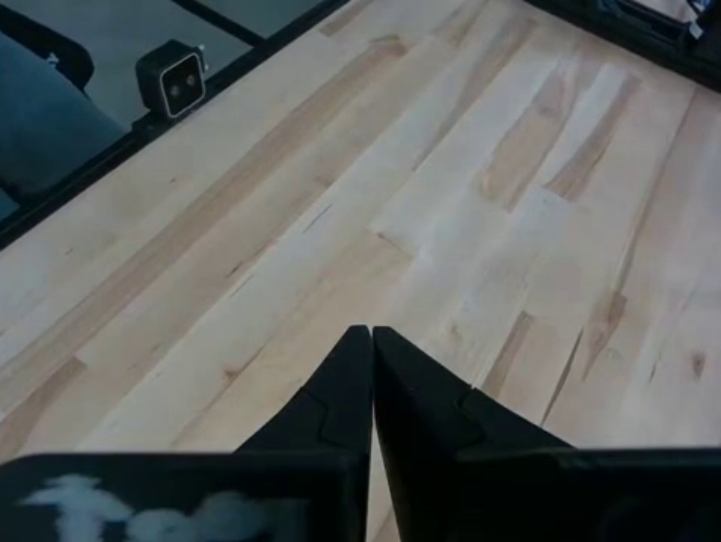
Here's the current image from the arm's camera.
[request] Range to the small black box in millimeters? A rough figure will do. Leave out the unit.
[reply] 377
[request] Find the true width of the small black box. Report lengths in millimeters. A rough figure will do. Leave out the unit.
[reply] 54
